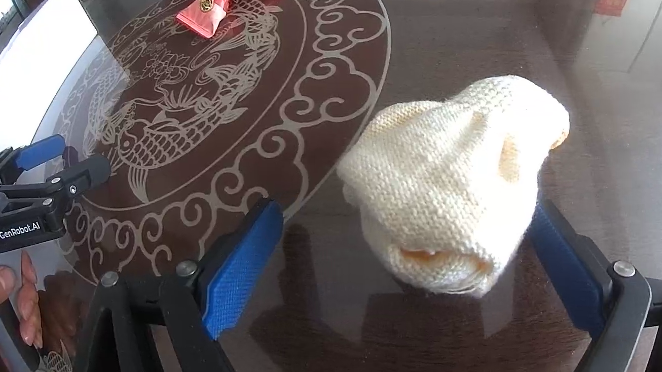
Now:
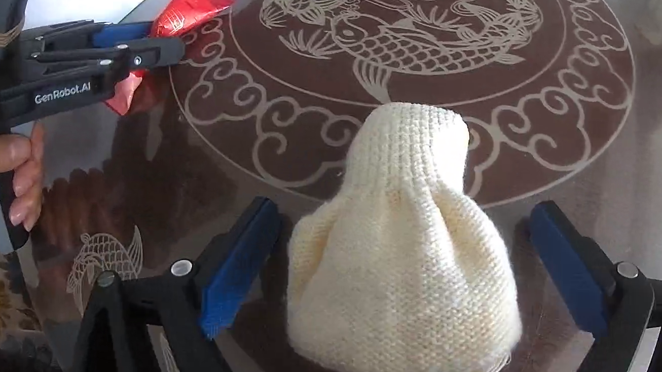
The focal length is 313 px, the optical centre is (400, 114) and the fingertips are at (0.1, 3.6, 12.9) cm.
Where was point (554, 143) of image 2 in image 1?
[266, 193]
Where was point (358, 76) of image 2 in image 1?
[130, 183]
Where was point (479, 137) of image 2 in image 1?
[201, 209]
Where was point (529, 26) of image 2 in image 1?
[261, 64]
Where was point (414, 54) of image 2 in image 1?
[163, 146]
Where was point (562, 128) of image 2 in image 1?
[277, 172]
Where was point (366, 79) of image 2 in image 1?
[134, 184]
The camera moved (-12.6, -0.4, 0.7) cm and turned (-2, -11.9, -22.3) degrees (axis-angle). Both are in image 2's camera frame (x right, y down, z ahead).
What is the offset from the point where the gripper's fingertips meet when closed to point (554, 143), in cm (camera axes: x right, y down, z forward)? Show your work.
Same point in image 1: (266, 193)
Lens distortion: too large to triangulate
Depth by eye ~ 14.9 cm
Right of the camera ~ 8.0 cm
Down from the camera ~ 1.5 cm
Offset = (right, down, depth) - fingertips = (8.0, 1.5, 14.9) - (0.1, 3.6, 12.9) = (7.9, -2.1, 2.0) cm
Is that point where the fingertips would close? no
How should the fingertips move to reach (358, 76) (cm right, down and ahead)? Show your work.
Same point in image 1: (130, 183)
Lens distortion: too large to triangulate
Depth by eye ~ 17.5 cm
Right of the camera = (x - centre x) * depth / focal length = (358 - 400) * 17.5 / 313 = -2.3 cm
Down from the camera = (y - centre y) * depth / focal length = (76 - 114) * 17.5 / 313 = -2.1 cm
Offset = (right, down, depth) - fingertips = (-2.3, -2.1, 17.5) - (0.1, 3.6, 12.9) = (-2.4, -5.7, 4.6) cm
Is that point where the fingertips would close? no
